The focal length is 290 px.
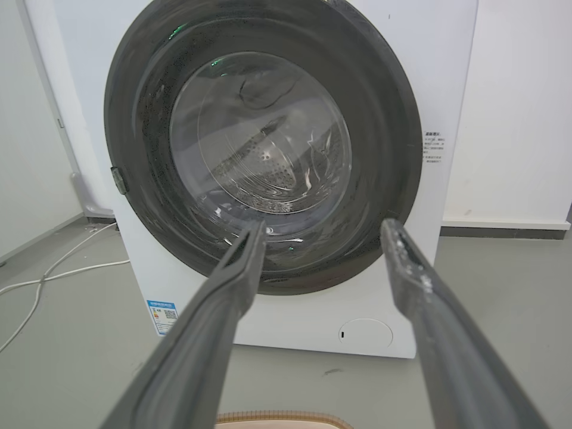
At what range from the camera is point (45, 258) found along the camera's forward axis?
1.233 m

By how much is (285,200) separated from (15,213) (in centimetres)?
116.0

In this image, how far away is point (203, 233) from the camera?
0.554m

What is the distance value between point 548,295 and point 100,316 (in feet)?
4.363

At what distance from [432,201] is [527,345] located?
538 mm

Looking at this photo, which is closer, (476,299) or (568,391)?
(568,391)

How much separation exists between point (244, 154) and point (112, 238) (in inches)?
42.64

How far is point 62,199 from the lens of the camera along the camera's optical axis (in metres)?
1.320

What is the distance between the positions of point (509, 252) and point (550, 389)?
1.792 feet

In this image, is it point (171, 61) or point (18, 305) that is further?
point (18, 305)

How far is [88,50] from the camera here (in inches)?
18.24

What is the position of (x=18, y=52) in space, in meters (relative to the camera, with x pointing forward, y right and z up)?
(1.082, -0.950, 0.576)

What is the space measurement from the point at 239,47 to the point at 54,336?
91.9 cm

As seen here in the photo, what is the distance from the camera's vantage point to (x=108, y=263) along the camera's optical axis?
1.178 m

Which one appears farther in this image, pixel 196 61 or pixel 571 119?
pixel 571 119

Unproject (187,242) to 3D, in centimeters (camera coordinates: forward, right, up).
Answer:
(55.9, -17.9, -5.0)

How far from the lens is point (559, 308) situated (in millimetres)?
737

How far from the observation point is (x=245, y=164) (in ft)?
1.773

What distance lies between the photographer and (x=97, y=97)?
0.494m

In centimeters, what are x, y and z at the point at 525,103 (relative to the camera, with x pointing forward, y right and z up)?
(81.4, 73.5, 34.5)

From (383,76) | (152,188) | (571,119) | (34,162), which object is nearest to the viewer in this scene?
(383,76)

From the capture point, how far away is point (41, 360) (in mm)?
778

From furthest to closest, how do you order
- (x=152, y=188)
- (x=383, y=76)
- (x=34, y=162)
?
1. (x=34, y=162)
2. (x=152, y=188)
3. (x=383, y=76)
